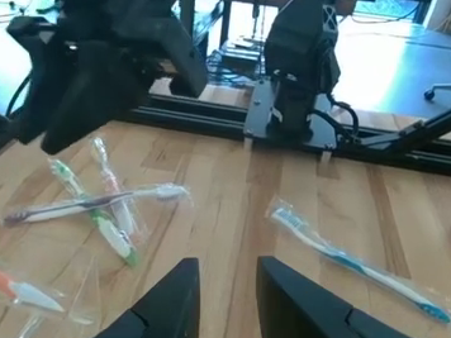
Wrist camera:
Is the whitish toothbrush at (117, 237) less than 5.1 inches from the gripper's fingertips? True or false? -> False
